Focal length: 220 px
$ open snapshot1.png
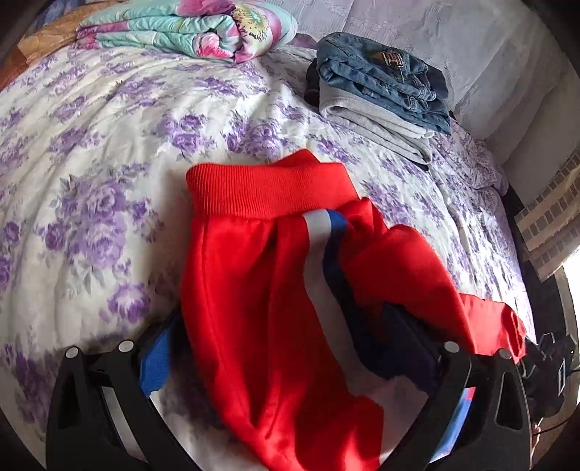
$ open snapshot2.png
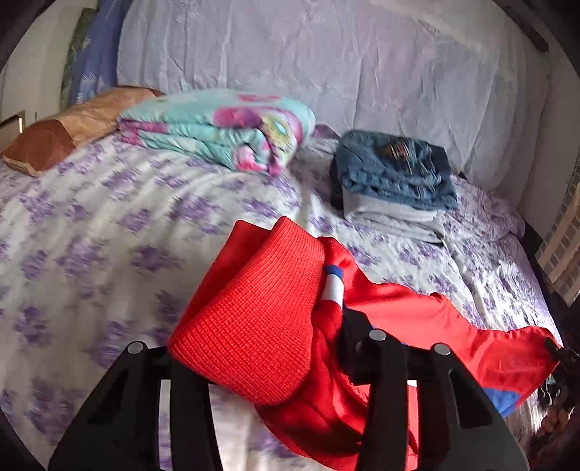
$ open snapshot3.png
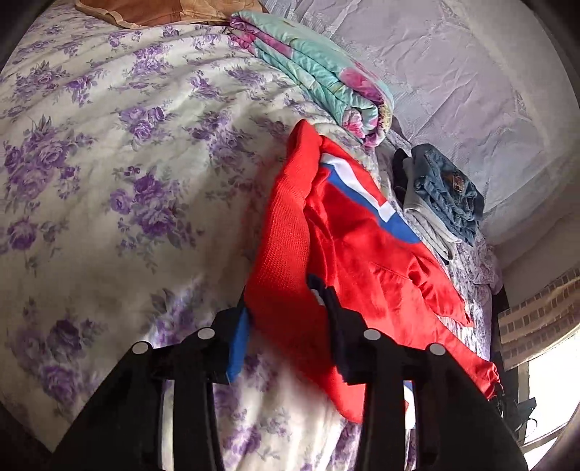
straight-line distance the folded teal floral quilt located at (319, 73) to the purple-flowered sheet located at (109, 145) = 40.0 centimetres.
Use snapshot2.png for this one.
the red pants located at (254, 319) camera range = 8.3 centimetres.
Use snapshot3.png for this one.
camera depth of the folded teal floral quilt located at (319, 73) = 34.6 centimetres.
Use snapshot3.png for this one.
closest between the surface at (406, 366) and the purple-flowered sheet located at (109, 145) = The surface at (406, 366).
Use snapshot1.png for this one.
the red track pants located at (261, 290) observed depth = 10.6 centimetres.
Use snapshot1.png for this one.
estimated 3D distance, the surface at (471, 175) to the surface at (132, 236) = 88.0 centimetres.
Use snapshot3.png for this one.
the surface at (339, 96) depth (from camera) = 36.3 centimetres.
